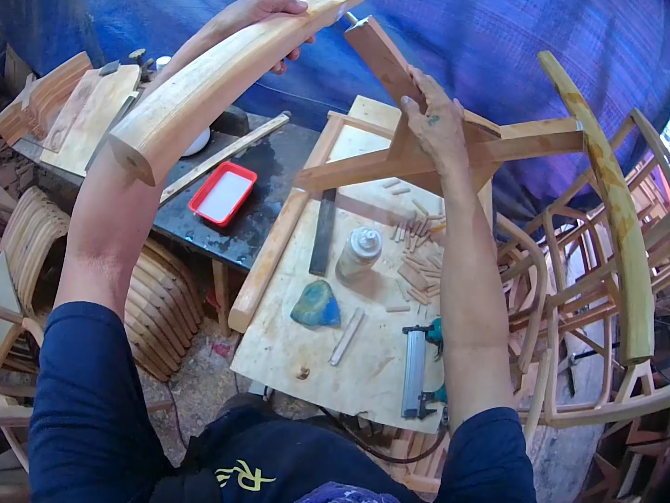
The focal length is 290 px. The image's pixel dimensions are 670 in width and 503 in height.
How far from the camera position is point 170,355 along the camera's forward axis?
1063mm

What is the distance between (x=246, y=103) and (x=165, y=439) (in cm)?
173.0

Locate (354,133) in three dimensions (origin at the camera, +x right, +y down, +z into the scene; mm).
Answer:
(69, -364, 842)

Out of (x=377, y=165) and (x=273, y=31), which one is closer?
(x=273, y=31)

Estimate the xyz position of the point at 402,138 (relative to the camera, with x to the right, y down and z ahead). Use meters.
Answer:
(0.130, -0.204, 0.489)

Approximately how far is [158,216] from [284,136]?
17.74 inches

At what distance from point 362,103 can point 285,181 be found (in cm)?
44.6

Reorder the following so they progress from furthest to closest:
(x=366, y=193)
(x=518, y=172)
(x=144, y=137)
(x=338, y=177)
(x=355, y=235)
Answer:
(x=518, y=172) > (x=366, y=193) > (x=338, y=177) > (x=355, y=235) > (x=144, y=137)

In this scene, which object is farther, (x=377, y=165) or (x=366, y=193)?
(x=366, y=193)

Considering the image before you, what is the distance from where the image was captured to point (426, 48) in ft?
2.854

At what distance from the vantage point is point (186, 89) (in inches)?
6.21

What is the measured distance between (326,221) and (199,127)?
50.8 centimetres

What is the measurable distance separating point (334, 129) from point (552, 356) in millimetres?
1139

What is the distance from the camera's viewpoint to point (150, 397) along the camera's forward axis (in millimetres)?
1124

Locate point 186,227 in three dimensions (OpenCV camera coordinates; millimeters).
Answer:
(-377, -59, 664)

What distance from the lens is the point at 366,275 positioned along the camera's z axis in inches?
25.94

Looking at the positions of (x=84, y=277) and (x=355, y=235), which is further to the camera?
(x=355, y=235)

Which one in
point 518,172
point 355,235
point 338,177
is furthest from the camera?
point 518,172

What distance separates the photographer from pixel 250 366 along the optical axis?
54.6 cm

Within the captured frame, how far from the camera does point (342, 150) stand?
82.4 centimetres

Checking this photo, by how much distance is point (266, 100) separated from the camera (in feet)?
3.682

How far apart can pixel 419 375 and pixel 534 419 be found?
2.130 feet

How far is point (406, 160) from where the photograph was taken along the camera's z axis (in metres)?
0.517
